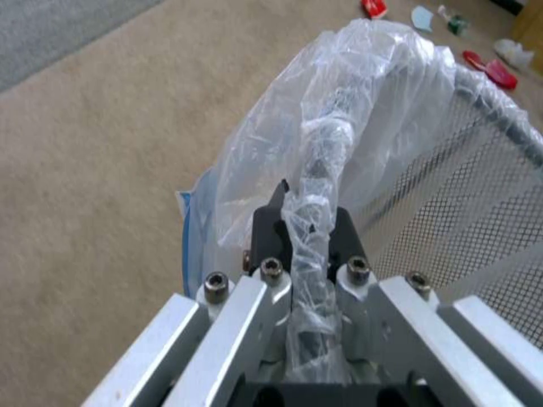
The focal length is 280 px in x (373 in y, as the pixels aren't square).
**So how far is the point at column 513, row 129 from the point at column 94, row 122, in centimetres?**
61.8

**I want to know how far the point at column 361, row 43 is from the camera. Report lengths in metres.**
0.138

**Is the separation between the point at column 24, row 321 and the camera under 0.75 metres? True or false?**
true

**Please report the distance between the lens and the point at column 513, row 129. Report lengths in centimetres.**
17.5

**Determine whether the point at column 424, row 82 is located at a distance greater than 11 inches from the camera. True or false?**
false

